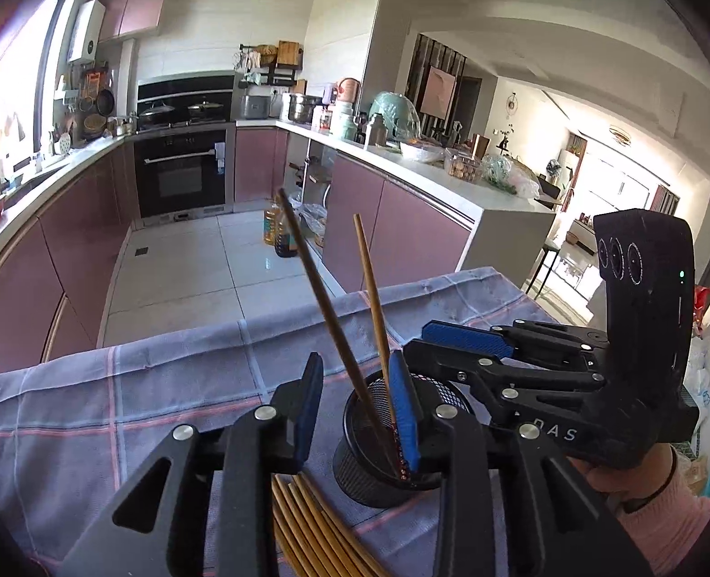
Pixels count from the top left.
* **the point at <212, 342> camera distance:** 266 millimetres
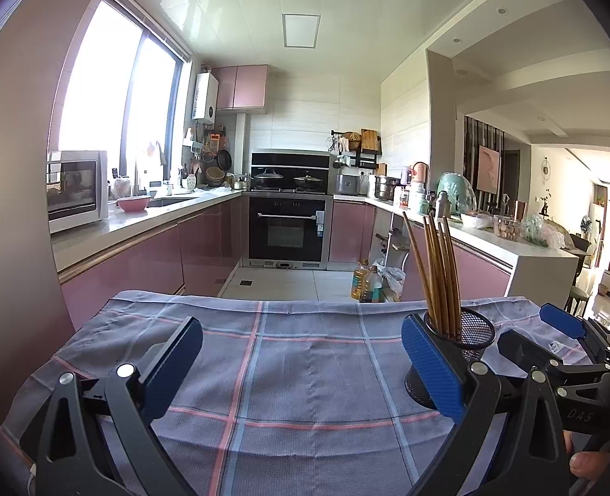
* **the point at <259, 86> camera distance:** 2227 millimetres
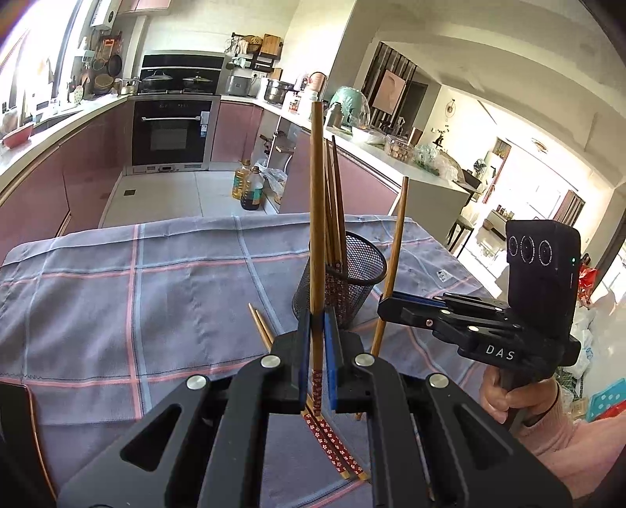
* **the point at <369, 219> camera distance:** 540 millimetres
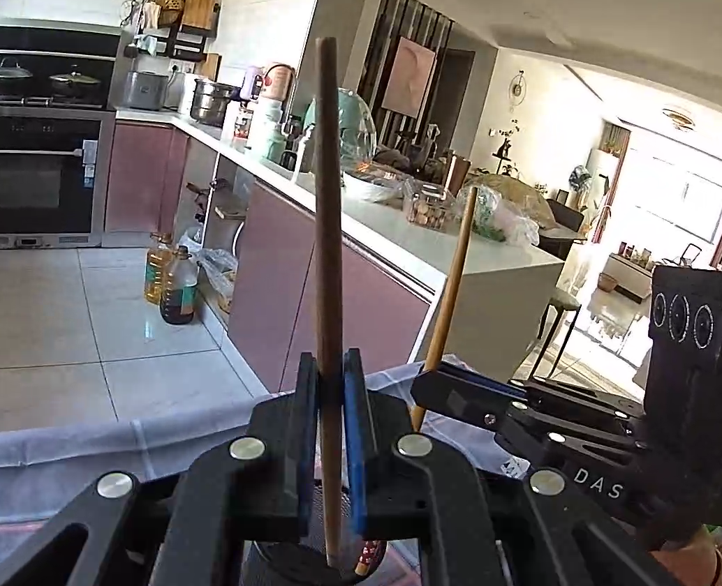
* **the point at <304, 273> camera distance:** 1158 millimetres
